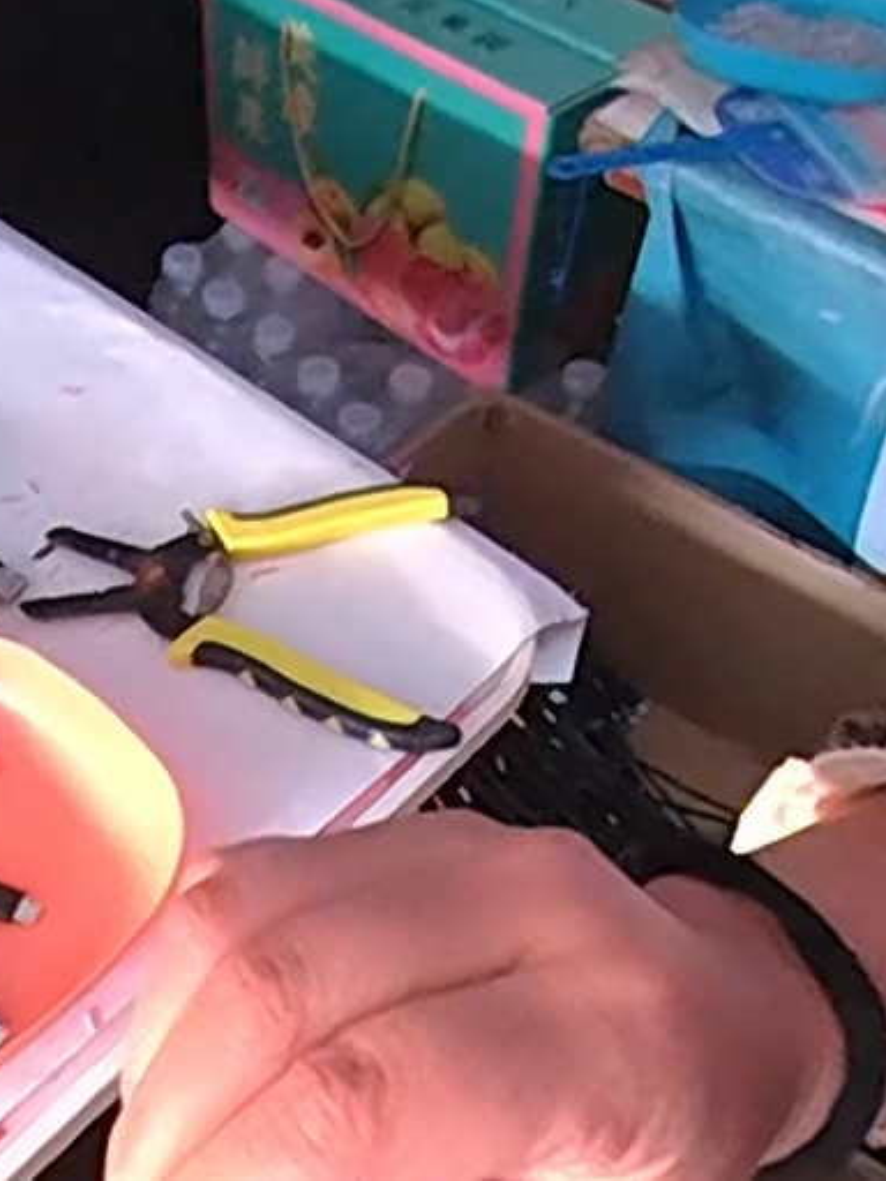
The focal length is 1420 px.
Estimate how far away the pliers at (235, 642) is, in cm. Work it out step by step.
Edge pixels: (47, 532), (447, 518)
Physical span across the view ≈ 14.5 cm
Apparent span = √((447 - 47)² + (532 - 518)²) = 400 px
Distance from the camera = focal length · physical span / apparent span = 1420 · 14.5 / 400 = 51.5 cm
